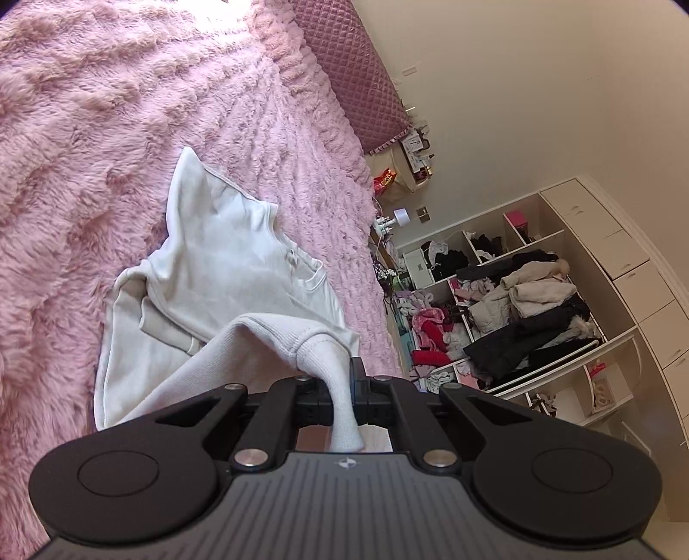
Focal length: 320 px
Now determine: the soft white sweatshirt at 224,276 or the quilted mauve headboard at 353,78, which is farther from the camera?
My answer is the quilted mauve headboard.

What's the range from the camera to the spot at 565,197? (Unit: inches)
Somewhere near 98.1 inches.

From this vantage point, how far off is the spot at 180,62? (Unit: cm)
I'd estimate 38.4 centimetres.

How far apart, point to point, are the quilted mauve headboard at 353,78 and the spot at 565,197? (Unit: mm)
Around 2258 millimetres, point to point.

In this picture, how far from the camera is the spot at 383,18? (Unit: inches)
Estimated at 62.0 inches.

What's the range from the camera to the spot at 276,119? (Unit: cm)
85.6 centimetres.

